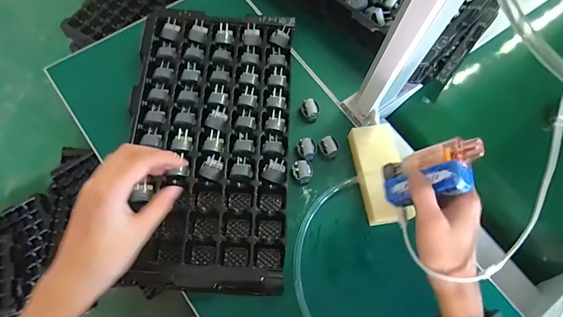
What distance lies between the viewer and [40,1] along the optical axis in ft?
5.275

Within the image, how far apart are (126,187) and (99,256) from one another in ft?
0.190

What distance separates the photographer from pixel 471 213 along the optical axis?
31.5cm

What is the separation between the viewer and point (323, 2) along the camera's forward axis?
48.0 centimetres

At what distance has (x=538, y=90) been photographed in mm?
463

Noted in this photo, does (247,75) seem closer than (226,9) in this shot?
Yes

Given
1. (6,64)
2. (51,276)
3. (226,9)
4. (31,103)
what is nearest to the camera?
(51,276)

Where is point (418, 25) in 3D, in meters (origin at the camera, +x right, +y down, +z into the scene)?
(0.121, -0.118, 0.322)

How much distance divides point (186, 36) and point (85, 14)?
595 millimetres

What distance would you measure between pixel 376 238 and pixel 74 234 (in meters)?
0.315

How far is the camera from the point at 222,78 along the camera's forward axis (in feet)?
1.528

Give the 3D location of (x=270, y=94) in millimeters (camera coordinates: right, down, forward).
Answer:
(-14, -82, 465)

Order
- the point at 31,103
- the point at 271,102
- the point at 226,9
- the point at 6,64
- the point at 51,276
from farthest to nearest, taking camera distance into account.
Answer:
the point at 6,64 → the point at 31,103 → the point at 226,9 → the point at 271,102 → the point at 51,276

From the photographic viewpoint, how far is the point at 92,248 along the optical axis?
27.8 cm

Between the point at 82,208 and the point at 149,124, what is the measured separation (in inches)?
6.66

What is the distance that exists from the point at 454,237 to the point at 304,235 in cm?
16.7

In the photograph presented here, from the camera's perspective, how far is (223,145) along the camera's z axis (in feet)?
1.424

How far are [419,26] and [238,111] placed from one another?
0.748 ft

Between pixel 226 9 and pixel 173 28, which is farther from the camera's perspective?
pixel 226 9

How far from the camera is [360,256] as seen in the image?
422 mm

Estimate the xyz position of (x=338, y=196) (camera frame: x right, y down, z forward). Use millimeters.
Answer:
(71, 47, 441)

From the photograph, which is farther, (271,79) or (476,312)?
(271,79)

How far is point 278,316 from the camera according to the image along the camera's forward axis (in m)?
0.432
